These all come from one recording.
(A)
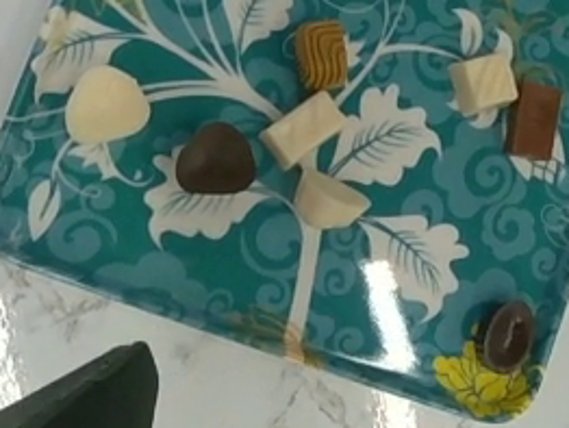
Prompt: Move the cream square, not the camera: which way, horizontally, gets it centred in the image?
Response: left

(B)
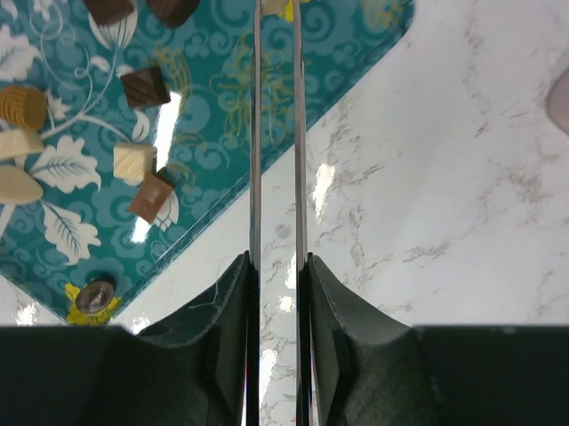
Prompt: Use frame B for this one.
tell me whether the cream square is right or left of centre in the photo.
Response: left

